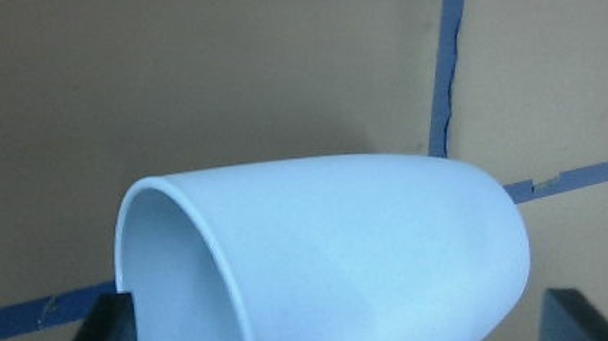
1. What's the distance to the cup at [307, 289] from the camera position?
Maybe 14.2 cm.
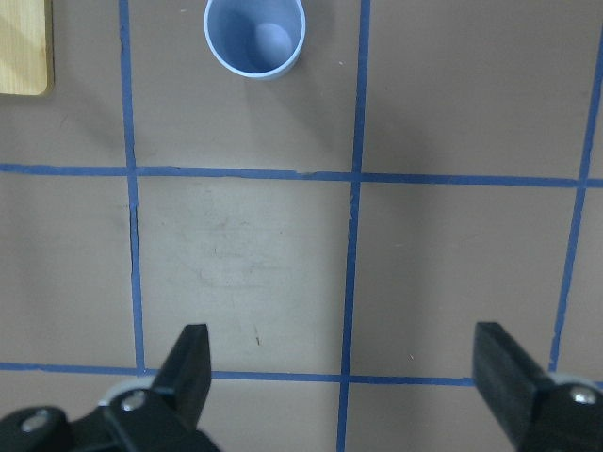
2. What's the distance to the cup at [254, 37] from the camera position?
Maybe 43.7 cm.
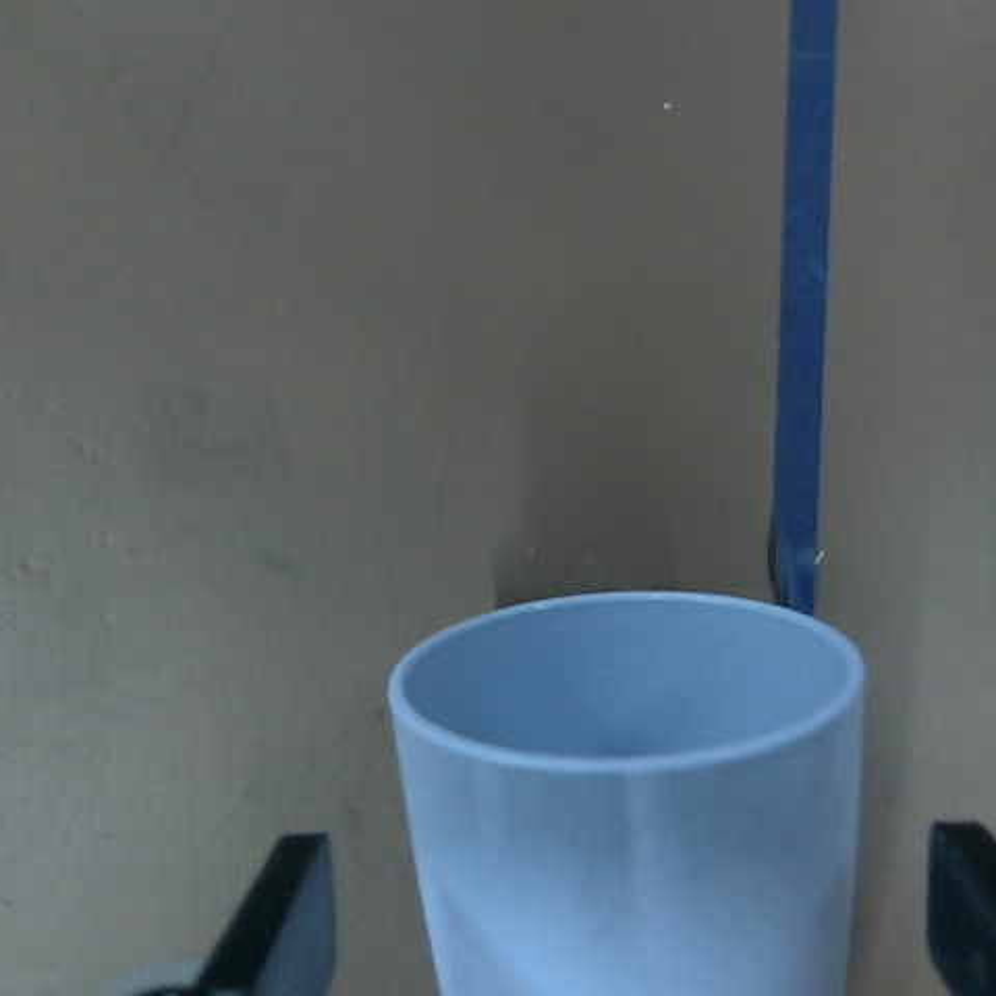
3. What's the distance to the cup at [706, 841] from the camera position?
Maybe 13.6 cm.
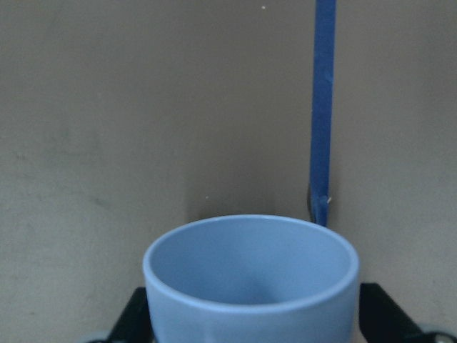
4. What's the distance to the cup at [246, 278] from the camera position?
Maybe 16.1 cm.
